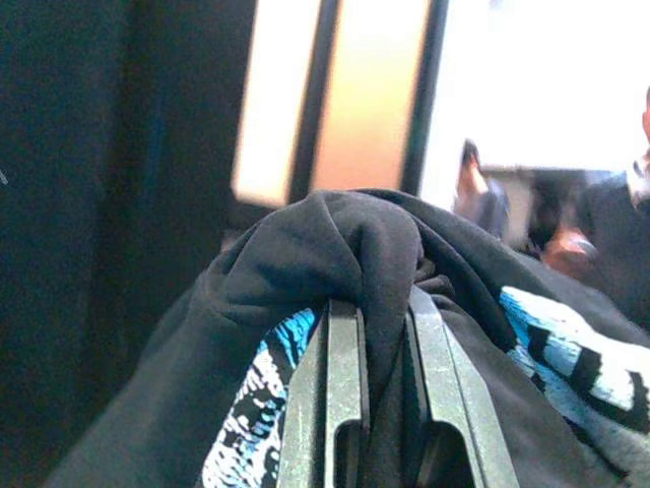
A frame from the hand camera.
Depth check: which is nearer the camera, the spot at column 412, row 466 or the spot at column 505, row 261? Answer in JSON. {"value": "spot at column 412, row 466"}
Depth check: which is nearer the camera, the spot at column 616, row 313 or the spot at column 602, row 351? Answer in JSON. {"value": "spot at column 602, row 351"}
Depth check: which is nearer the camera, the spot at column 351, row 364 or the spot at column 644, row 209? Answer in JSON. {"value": "spot at column 351, row 364"}
